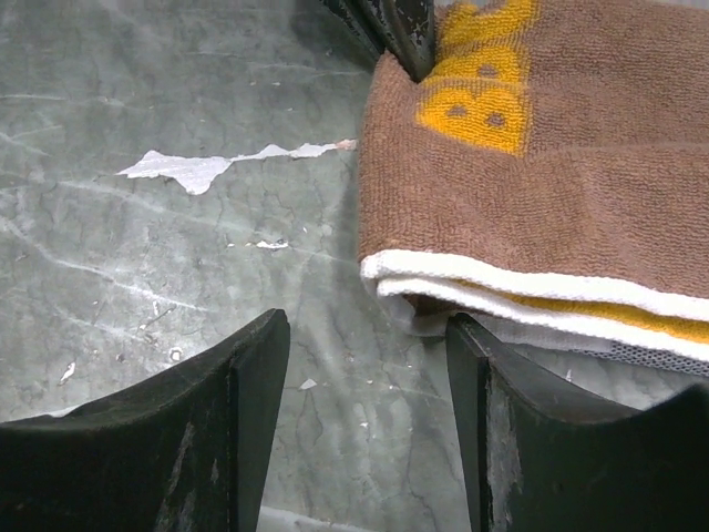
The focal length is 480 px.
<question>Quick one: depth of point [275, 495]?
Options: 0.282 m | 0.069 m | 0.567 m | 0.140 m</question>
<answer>0.140 m</answer>
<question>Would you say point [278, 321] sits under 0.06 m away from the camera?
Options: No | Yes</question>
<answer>No</answer>
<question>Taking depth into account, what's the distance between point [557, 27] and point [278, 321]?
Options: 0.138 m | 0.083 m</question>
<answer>0.138 m</answer>
